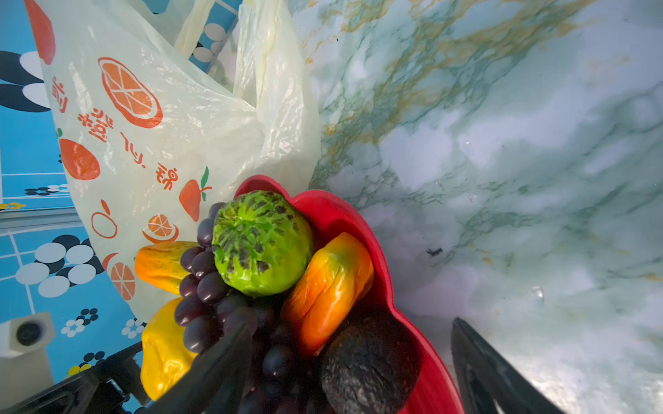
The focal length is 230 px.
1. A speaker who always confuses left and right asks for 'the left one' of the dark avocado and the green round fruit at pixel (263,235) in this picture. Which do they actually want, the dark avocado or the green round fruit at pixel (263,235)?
the dark avocado
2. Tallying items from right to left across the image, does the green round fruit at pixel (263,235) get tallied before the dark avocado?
no
